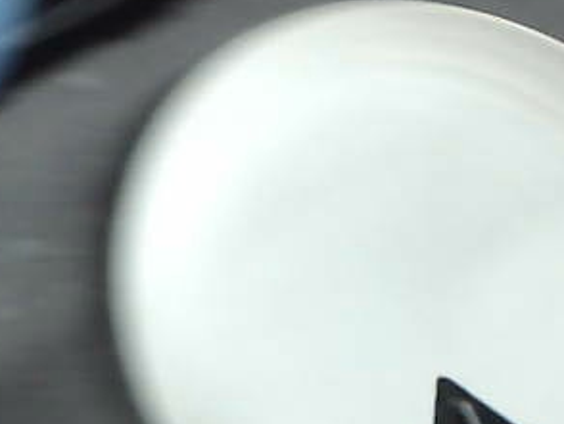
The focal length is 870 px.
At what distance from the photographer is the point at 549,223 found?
31.9 centimetres

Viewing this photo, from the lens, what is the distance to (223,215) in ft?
0.967

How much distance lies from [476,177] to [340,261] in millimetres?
62

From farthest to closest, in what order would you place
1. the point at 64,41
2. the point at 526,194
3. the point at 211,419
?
the point at 526,194 → the point at 64,41 → the point at 211,419

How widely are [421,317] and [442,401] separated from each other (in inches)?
6.62

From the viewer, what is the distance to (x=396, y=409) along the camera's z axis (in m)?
0.285

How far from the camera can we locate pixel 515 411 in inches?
11.47

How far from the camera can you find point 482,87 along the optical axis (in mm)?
327

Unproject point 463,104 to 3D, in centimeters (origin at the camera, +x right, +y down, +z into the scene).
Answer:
(6.6, -4.0, 32.6)

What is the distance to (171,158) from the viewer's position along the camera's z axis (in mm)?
280

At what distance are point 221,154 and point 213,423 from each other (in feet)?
0.291

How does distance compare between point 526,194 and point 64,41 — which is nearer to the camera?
point 64,41

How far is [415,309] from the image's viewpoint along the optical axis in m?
0.298

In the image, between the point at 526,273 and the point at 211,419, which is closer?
the point at 211,419

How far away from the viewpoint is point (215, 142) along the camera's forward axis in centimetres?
29.4

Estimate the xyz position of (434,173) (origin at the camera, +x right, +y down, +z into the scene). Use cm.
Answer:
(5.4, -1.4, 31.8)

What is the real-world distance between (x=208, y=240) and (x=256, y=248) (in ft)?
0.056

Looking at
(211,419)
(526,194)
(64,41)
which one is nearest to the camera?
(211,419)

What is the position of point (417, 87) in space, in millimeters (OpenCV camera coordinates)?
(49, -46, 323)

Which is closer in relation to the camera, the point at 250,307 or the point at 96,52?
the point at 250,307

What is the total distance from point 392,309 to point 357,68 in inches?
3.45

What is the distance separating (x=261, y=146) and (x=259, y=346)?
0.229 feet

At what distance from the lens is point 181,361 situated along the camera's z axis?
272 mm
